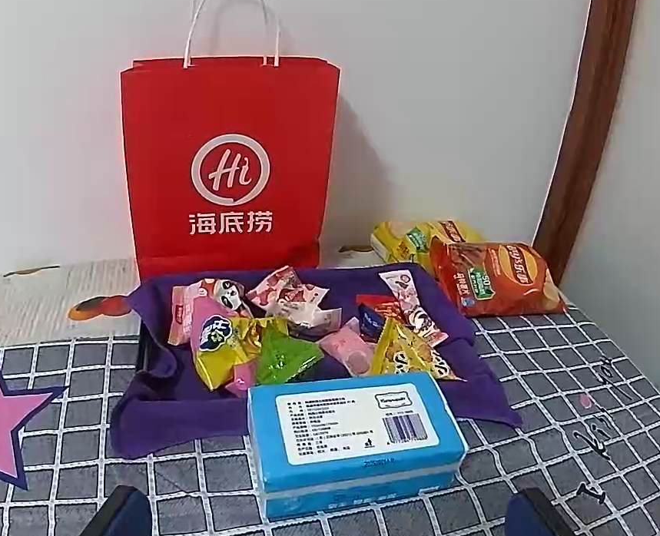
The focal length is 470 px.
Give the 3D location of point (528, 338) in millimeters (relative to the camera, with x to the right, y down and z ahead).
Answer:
(251, 81, 556)

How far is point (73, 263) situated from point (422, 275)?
1.573ft

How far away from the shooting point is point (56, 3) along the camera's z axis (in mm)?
437

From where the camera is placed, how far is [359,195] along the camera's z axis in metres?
0.706

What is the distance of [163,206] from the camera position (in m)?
0.505

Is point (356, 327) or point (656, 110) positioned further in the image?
point (656, 110)

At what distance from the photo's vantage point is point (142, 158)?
467mm

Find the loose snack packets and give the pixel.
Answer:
[290, 332]

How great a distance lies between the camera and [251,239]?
1.814 feet

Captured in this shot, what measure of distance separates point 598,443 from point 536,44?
0.599 meters

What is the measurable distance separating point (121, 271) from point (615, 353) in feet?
2.238

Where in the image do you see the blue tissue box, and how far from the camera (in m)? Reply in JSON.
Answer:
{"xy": [353, 443], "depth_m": 0.319}

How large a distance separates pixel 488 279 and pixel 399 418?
0.299 m

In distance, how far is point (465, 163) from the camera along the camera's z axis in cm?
73.0

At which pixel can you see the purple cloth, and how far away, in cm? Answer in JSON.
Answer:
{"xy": [176, 411], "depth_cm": 35.9}

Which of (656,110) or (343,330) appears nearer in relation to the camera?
(343,330)

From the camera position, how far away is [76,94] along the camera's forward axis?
1.657 ft

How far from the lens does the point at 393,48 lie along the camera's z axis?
0.604 meters

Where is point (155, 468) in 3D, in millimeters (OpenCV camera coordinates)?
(-143, 158, 340)

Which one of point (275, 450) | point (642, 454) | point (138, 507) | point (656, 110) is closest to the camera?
point (138, 507)
